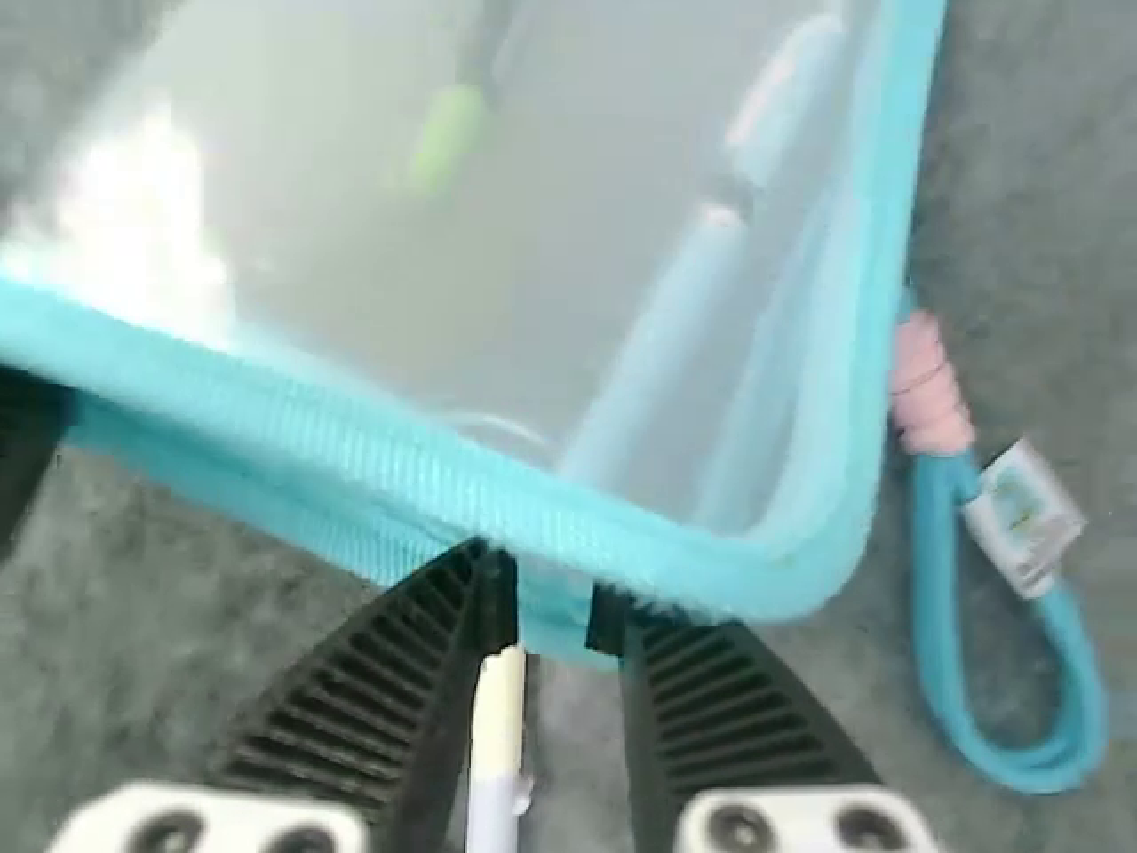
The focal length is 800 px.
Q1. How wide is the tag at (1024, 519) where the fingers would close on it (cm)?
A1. 2.6

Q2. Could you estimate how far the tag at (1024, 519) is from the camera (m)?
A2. 0.206

